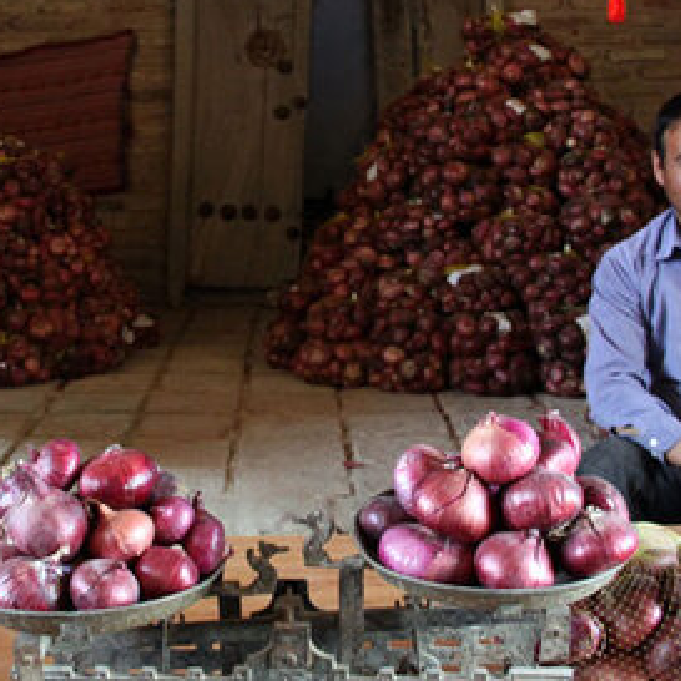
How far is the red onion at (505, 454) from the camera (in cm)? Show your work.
Edges: (459, 449), (541, 449)
True span: about 10.4 cm
Span in pixels = 541 - 459 = 82 px
Focal length: about 1280 px
Distance from the camera = focal length * true span / span in pixels = 1280 * 10.4 / 82 = 162.3 cm
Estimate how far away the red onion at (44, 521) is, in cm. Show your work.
Edges: (0, 525), (89, 524)
True span: about 11.3 cm
Span in pixels = sqrt((89 - 0)^2 + (525 - 524)^2) = 89 px
Distance from the camera = focal length * true span / span in pixels = 1280 * 11.3 / 89 = 162.5 cm
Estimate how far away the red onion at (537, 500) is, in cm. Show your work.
Edges: (499, 503), (585, 503)
True span: about 10.6 cm
Span in pixels = 585 - 499 = 86 px
Distance from the camera = focal length * true span / span in pixels = 1280 * 10.6 / 86 = 157.8 cm
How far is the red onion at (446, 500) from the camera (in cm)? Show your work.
Edges: (408, 507), (493, 507)
True span: about 10.6 cm
Span in pixels = 493 - 408 = 85 px
Distance from the camera = focal length * true span / span in pixels = 1280 * 10.6 / 85 = 159.6 cm
